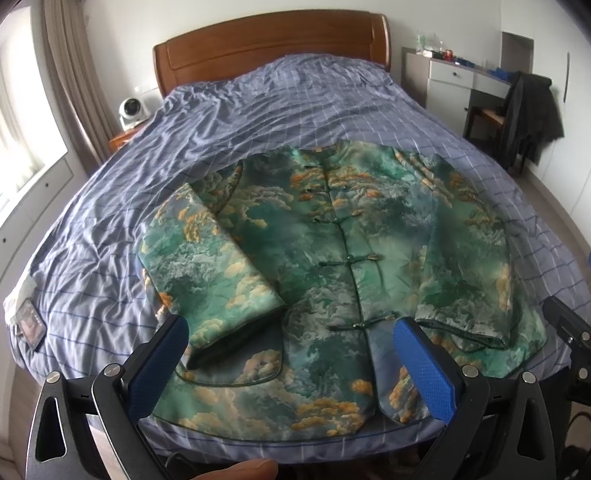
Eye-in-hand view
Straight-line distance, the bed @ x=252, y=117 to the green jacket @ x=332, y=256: 83.7 cm.
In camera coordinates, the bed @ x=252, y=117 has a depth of 93.6 cm.
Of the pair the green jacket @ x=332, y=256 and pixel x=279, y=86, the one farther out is pixel x=279, y=86.
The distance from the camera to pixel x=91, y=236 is 46.0 cm.
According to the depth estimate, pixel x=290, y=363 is 24.7 cm from the camera.
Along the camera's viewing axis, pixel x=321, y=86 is 121.7 cm out.
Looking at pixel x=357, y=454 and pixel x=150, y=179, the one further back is pixel x=150, y=179.
